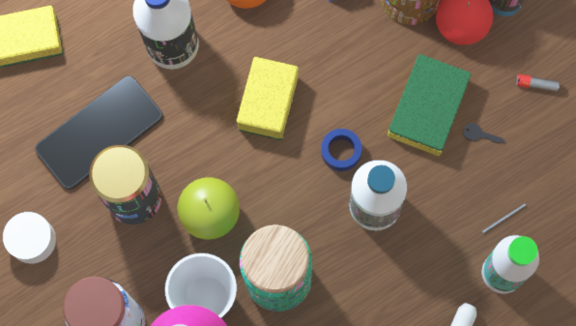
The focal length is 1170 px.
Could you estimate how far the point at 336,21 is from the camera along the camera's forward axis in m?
1.459

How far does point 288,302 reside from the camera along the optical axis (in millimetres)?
1306

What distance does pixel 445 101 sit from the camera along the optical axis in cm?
140.0

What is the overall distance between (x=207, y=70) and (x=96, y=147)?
6.56 inches

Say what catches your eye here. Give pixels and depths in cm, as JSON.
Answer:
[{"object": "sponge", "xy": [268, 99], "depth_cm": 139.4}, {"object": "can", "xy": [126, 184], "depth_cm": 128.3}, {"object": "bottle", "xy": [377, 194], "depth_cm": 128.4}]

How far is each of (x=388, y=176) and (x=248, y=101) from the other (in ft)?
0.714

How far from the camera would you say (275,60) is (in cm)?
144.7

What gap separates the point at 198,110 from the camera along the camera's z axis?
1432mm

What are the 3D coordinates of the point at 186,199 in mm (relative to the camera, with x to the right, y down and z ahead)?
(-117, 42, 1342)

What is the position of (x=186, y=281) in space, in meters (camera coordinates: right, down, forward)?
(-0.118, 0.136, 1.352)

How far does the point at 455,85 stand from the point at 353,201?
202mm

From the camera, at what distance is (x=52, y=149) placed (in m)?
1.414

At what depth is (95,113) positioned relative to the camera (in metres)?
1.425

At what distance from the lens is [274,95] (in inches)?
54.92
